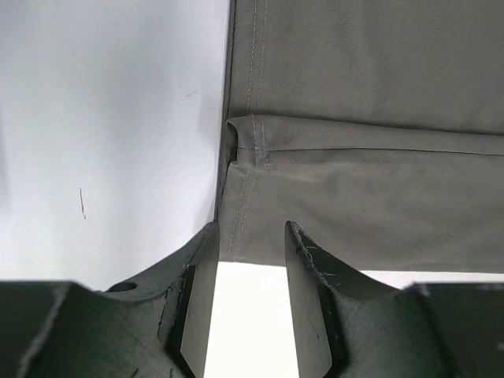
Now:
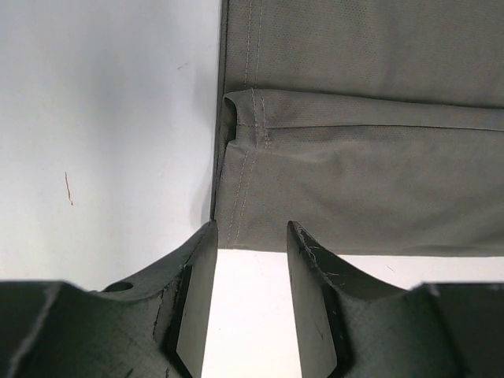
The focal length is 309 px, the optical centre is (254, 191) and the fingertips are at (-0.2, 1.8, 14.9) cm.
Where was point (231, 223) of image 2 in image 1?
[232, 237]
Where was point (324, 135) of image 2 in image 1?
[319, 157]
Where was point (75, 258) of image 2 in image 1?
[86, 269]
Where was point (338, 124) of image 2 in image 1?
[332, 147]
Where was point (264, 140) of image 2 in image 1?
[262, 162]
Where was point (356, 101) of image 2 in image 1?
[349, 127]
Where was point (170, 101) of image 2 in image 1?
[178, 126]
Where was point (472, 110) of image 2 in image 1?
[458, 135]
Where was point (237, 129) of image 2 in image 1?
[238, 151]
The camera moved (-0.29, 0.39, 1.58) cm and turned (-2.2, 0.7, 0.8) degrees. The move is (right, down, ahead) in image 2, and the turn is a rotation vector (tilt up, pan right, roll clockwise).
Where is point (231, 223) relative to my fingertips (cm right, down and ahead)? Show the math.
In image 1: (232, 237)
Lens distortion: small
With the camera's turn undone = (232, 237) rotated by (2.2, -0.7, -0.8) degrees = (229, 225)
Disparity in x = 229 − 231 = -2 px, too small to triangulate
Estimated depth ≈ 22.8 cm
Right of the camera = (x − centre x) × depth / focal length = (231 − 254) × 22.8 / 309 = -1.7 cm
Down from the camera = (y − centre y) × depth / focal length = (223 − 191) × 22.8 / 309 = 2.4 cm
From the fingertips = (right, down, depth) − fingertips = (-1.7, 2.4, 22.8) − (-0.2, 1.8, 14.9) = (-1.5, 0.6, 7.9) cm
Would closing now pinch that exact spot? no
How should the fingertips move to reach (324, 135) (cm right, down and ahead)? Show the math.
In image 1: (319, 157)
Lens distortion: small
With the camera's turn undone = (319, 157) rotated by (2.2, -0.7, -0.8) degrees = (315, 144)
Disparity in x = 315 − 324 = -9 px, too small to triangulate
Estimated depth ≈ 19.9 cm
Right of the camera = (x − centre x) × depth / focal length = (324 − 254) × 19.9 / 309 = 4.5 cm
Down from the camera = (y − centre y) × depth / focal length = (135 − 191) × 19.9 / 309 = -3.6 cm
From the fingertips = (right, down, depth) − fingertips = (4.5, -3.6, 19.9) − (-0.2, 1.8, 14.9) = (4.7, -5.4, 5.0) cm
Would closing now pinch that exact spot? no
